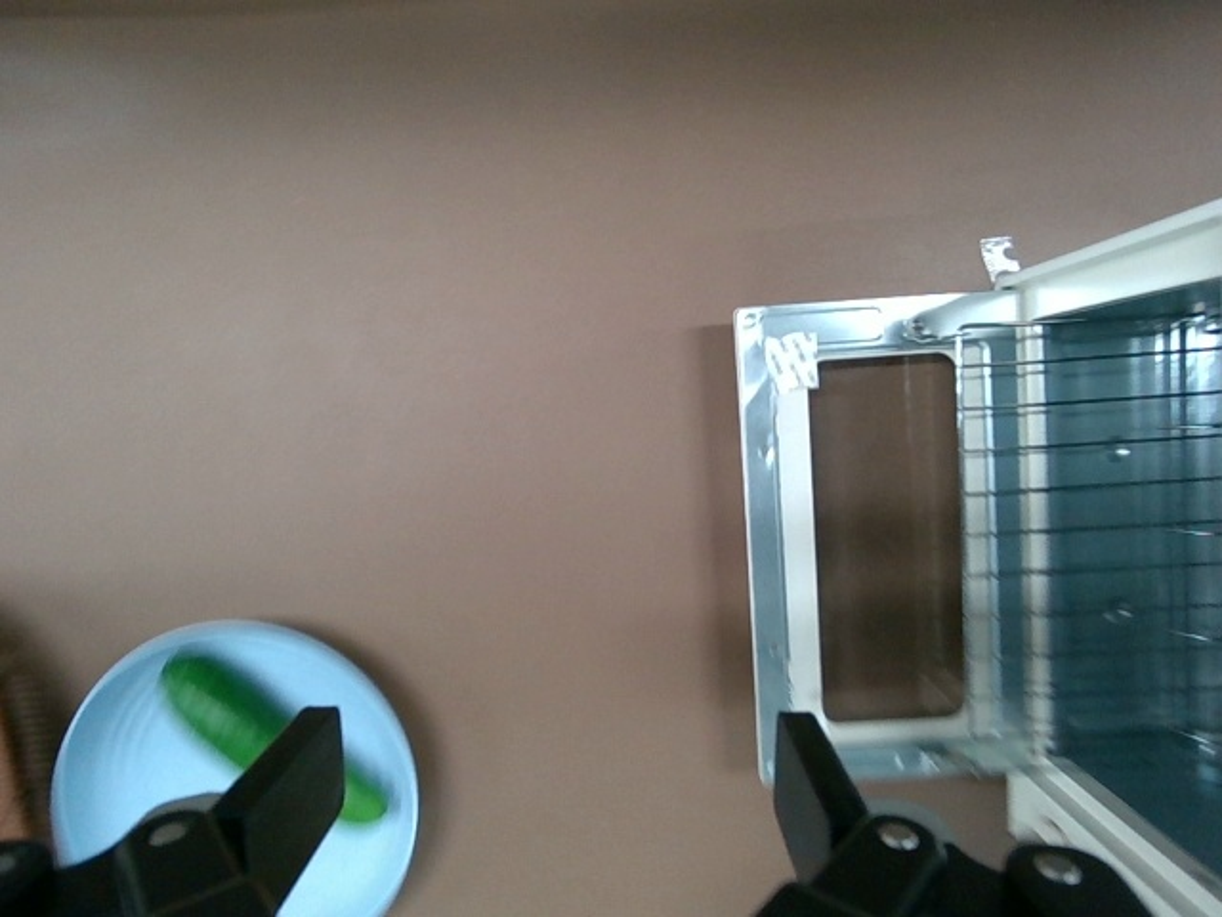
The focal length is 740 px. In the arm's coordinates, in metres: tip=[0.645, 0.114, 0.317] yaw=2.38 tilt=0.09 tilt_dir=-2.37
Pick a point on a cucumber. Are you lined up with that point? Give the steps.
Cucumber: at (210, 698)
Spot straight below the gripper: (606, 521)
Gap right in the picture ≈ -0.242 m
Gap up in the picture ≈ -0.100 m
Picture right, in the arm's axes = (cos(yaw), sin(yaw)) = (cos(2.38), sin(2.38)) = (-0.724, 0.690)
Picture up, in the arm's axes = (-sin(yaw), cos(yaw)) = (-0.690, -0.724)
Move = gap right × picture right + gap up × picture up = -0.242 × (-0.724, 0.690) + (-0.100) × (-0.690, -0.724) = (0.244, -0.095) m
Goal = tip + move = (0.645, 0.114) + (0.244, -0.095) = (0.889, 0.019) m
Length of the move = √(0.244² + (-0.095)²) = 0.262 m
Lined up (within 0.02 m)? 0.262 ≥ 0.02, so no
